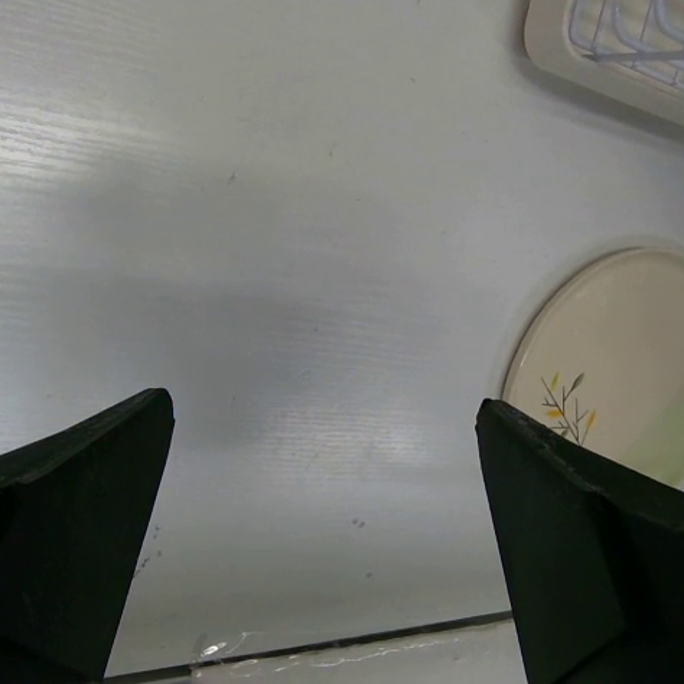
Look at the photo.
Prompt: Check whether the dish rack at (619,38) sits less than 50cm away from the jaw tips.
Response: Yes.

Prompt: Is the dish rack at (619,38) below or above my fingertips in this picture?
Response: The dish rack at (619,38) appears above the fingertips in the picture.

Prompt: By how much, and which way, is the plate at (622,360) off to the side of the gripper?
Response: Best guess: 19.8cm right.

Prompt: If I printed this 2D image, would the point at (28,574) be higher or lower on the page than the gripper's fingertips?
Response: The point at (28,574) is lower in the 2D image.

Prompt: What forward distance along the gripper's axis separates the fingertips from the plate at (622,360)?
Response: Estimated 16.0cm.

